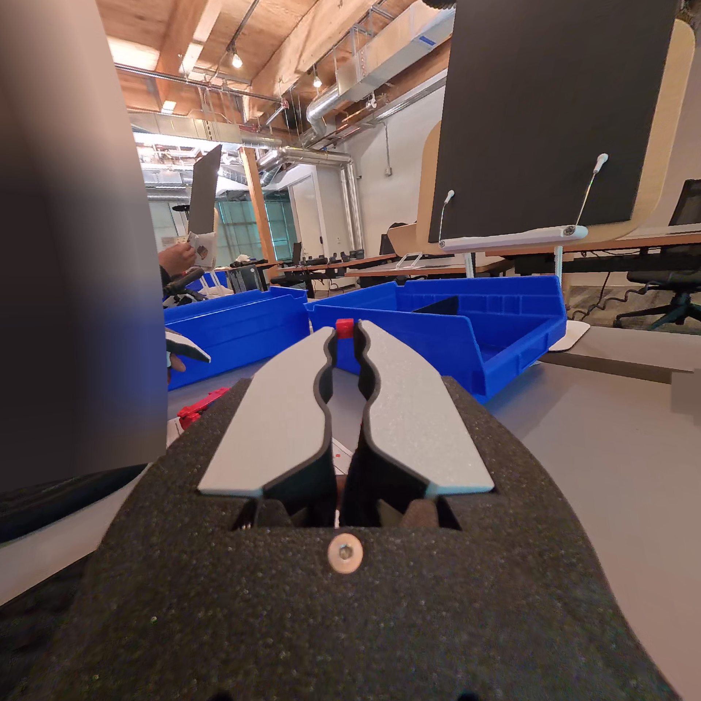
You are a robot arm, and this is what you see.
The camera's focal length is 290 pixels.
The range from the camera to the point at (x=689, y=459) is 0.22 m.
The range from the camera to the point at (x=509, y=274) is 3.34 m.
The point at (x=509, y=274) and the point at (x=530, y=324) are 3.43 m apart.
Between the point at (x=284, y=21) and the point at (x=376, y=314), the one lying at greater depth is the point at (x=284, y=21).
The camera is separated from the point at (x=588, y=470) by 0.22 m.
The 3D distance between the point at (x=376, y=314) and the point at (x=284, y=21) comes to 4.98 m.
